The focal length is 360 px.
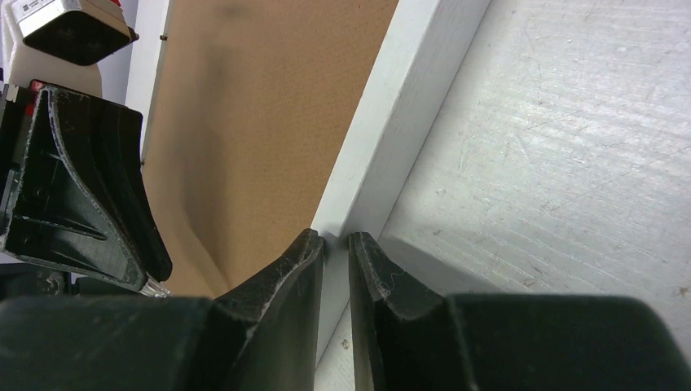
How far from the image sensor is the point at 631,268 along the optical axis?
0.093 metres

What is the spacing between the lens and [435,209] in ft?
0.452

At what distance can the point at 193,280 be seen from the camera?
11.20 inches

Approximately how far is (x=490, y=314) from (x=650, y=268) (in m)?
0.088

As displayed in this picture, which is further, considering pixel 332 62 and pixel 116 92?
pixel 116 92

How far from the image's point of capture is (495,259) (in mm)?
120

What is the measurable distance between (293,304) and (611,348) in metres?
0.059

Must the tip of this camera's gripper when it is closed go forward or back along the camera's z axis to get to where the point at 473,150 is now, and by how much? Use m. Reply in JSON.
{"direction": "back", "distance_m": 0.023}

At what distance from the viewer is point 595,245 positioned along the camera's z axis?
0.324ft

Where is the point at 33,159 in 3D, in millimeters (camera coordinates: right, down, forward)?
(-174, -20, 197)

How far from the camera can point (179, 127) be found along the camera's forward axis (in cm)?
32.7

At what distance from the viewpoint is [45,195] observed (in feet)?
0.673

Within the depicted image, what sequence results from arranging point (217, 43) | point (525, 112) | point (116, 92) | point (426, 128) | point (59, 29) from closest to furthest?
1. point (525, 112)
2. point (426, 128)
3. point (59, 29)
4. point (217, 43)
5. point (116, 92)

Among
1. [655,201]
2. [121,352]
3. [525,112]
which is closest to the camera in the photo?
[121,352]

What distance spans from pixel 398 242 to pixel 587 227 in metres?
0.070

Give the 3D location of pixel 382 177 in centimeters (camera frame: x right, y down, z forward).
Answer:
(1.6, -0.7, 14.2)

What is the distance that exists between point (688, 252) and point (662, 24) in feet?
0.190

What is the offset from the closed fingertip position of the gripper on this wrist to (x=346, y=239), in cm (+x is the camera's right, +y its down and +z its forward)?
(0.5, 0.1, 0.2)

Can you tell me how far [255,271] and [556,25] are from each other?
0.188 metres

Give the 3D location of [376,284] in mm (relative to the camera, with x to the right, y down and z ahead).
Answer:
(8, 22, 87)

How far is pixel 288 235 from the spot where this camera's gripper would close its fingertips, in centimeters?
5.0

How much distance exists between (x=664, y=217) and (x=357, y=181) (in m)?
0.092

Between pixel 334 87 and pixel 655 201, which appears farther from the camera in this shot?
pixel 334 87

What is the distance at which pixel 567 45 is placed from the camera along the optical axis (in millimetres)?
105

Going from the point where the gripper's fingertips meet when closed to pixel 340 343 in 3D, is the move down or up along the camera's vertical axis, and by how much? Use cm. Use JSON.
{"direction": "down", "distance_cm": 5.5}

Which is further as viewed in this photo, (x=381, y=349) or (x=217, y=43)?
(x=217, y=43)

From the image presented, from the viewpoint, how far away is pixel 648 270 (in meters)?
0.090
